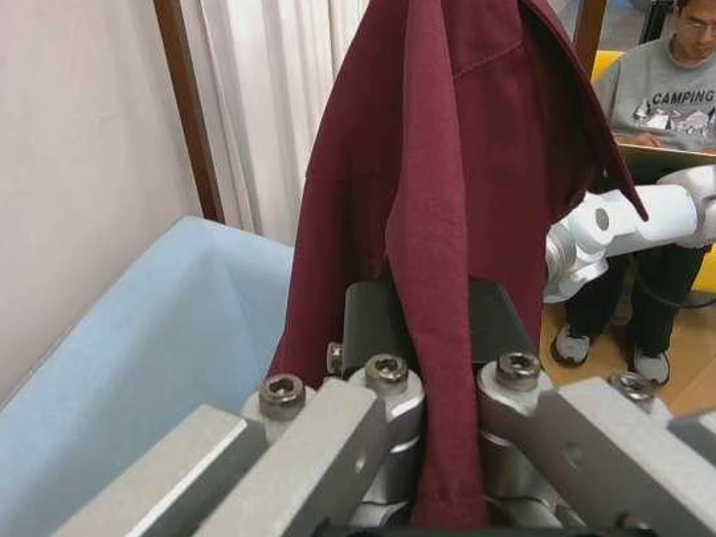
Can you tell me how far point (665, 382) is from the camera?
1781 millimetres

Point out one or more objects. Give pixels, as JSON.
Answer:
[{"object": "cloth", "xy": [459, 154]}]

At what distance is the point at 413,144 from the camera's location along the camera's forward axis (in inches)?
6.17

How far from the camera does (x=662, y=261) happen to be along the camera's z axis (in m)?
1.642

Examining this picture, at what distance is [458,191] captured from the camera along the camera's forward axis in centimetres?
15.2
